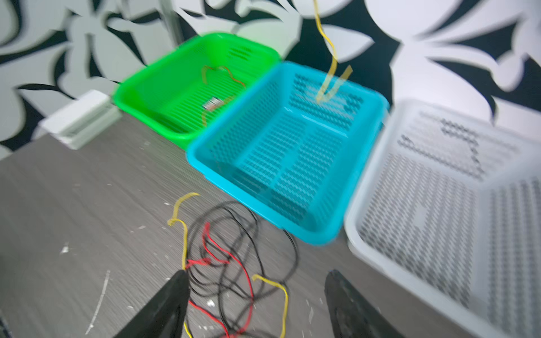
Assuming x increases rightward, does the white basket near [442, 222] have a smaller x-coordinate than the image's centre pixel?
no
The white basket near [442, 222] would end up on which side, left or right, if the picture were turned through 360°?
right
